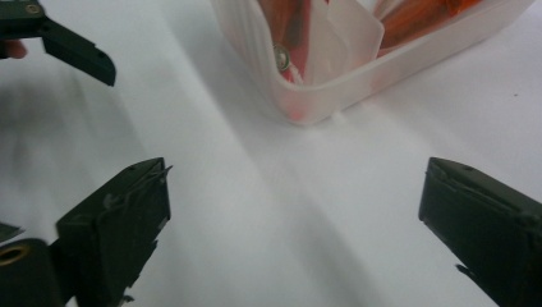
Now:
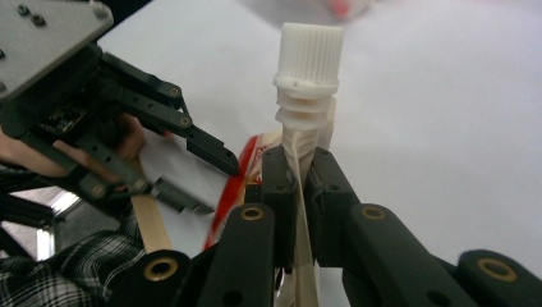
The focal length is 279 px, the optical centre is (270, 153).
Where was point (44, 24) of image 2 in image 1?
out of view
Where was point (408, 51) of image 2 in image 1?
[358, 210]
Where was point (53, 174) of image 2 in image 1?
moved
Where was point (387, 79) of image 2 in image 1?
[327, 245]
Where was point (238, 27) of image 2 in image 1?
[162, 76]
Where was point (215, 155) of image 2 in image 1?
moved
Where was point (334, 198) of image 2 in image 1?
on the gripper
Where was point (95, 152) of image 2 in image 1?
moved
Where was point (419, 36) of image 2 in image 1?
[374, 192]
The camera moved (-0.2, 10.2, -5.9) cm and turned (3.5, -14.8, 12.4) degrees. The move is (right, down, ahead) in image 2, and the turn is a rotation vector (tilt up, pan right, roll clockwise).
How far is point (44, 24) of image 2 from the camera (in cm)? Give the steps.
Same point in image 1: out of view, so can't triangulate
Estimated depth ~ 13.8 cm
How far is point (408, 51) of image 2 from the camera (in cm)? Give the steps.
Same point in image 1: (358, 210)
Lens distortion: small
Corrected for the turn = (358, 210) rotated by (-3.5, 14.8, -12.4) degrees = (462, 205)
Disparity in y = 205 - 51 = 154 px
Pixels from centre = 205 - 153 = 52 px
Depth = (focal length * move down - pixels from centre * move ahead) / disparity = (279 * 10.2 - 52 * (-5.9)) / 154 = (2845.8 - (-306.8)) / 154 = 3152.6 / 154 = 20.5 cm
